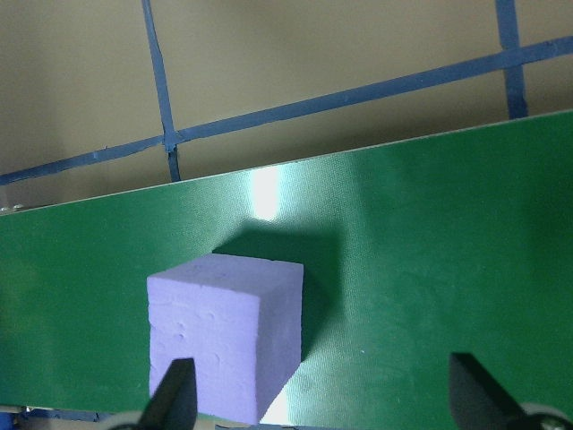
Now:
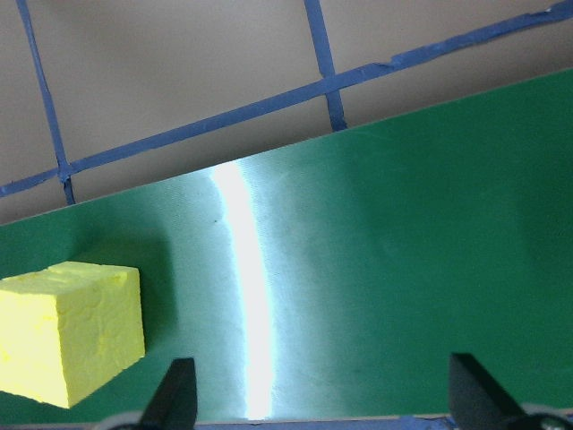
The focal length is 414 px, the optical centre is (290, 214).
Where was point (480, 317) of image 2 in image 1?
out of view
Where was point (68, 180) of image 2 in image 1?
[174, 149]
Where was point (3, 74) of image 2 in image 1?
[104, 28]
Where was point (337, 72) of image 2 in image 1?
[522, 44]
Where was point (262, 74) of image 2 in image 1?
[426, 43]
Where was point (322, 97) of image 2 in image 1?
[499, 72]
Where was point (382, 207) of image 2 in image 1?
out of view
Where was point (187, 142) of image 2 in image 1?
[323, 116]
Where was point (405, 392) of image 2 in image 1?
out of view
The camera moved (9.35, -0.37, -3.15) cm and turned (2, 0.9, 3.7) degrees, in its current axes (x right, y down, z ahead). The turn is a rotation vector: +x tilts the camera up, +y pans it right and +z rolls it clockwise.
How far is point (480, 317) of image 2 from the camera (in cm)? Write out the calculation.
In image 1: out of view, so can't triangulate
Depth ≈ 19.8 cm
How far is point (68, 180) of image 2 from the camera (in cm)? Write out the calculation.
In image 1: (174, 149)
Lens distortion: small
Corrected for the turn = (174, 149) rotated by (-2, -0.9, -3.7) degrees = (164, 171)
Parallax in x = 164 − 68 = 96 px
Pixels from centre = 164 − 290 = -126 px
Depth = (focal length × move right − pixels from centre × move ahead) ÷ parallax = (414 × 9.35 − (-126) × (-3.15)) ÷ 96 = (3870.9 − 396.9) ÷ 96 = 3474 ÷ 96 = 36.2 cm
